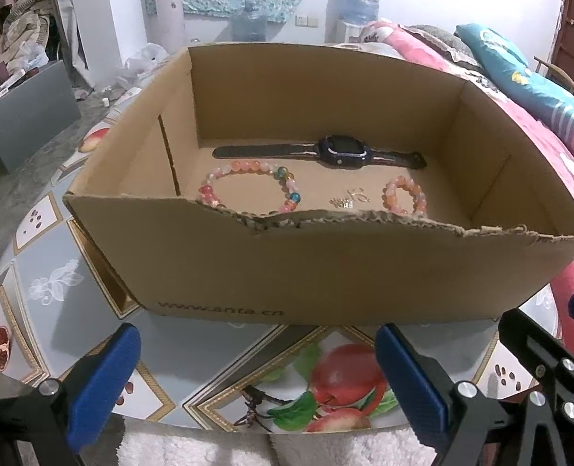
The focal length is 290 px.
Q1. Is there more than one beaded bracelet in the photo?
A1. Yes, there are two beaded bracelets.

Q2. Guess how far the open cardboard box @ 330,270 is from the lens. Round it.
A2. 0.12 metres

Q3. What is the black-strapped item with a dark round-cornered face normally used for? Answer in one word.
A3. Timekeeping

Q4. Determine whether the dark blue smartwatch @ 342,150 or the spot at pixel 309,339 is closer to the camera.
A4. the spot at pixel 309,339

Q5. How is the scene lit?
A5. Bright, even light

